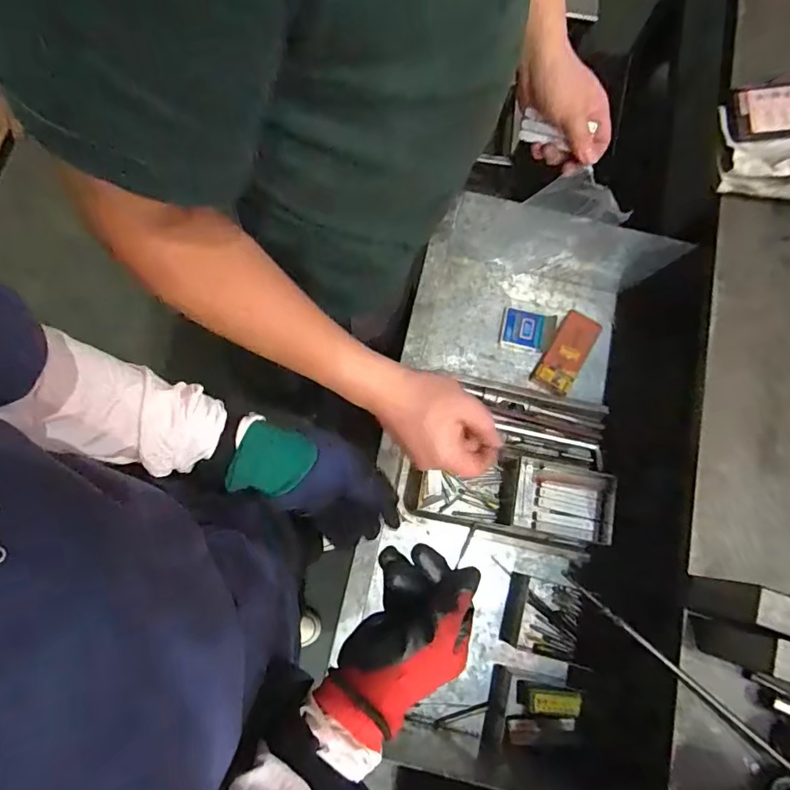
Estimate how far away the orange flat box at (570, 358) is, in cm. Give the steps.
Opposite edges: (587, 316), (545, 390)
Real size ≈ 14.6 cm
Apparent size = √((587 - 545)² + (390 - 316)²) = 85 px
Focal length ≈ 480 px
Distance from the camera = focal length · real size / apparent size = 480 · 14.6 / 85 = 82.4 cm
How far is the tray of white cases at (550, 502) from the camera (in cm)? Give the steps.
Opposite edges: (500, 491), (613, 514)
Real size ≈ 18.5 cm
Apparent size = √((613 - 500)² + (514 - 491)²) = 115 px
Distance from the camera = focal length · real size / apparent size = 480 · 18.5 / 115 = 77.2 cm
